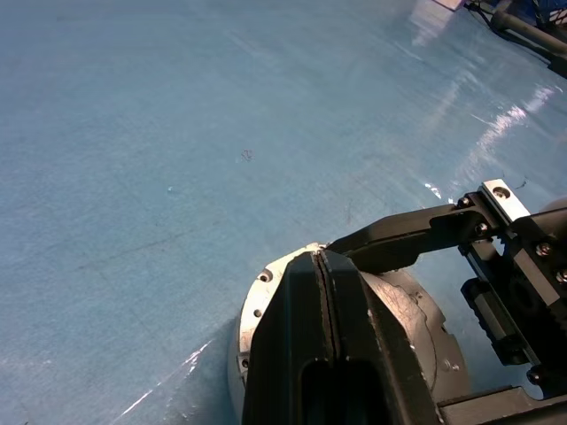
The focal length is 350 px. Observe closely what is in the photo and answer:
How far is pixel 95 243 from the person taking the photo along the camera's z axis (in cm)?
17.3

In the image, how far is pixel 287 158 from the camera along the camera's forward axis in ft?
0.863

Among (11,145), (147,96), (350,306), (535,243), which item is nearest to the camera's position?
(350,306)

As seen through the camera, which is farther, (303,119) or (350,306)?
(303,119)

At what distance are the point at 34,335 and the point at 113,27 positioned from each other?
264mm

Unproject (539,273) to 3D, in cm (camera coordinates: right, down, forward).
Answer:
(8.9, 2.0, 11.9)

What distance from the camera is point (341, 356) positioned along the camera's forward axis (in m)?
0.062

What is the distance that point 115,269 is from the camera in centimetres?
16.7

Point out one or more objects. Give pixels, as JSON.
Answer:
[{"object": "motor housing", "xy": [241, 350]}]

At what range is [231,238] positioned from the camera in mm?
200

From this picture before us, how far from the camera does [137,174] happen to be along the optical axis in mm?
210

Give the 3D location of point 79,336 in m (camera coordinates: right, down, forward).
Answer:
(-0.085, 0.050, 0.143)

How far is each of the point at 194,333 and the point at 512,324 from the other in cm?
13.5

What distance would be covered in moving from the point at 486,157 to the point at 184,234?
333mm

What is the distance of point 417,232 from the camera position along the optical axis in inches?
5.55

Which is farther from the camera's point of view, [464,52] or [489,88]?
[464,52]

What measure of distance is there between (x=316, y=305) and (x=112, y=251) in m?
0.137

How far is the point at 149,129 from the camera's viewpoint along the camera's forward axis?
0.236 meters
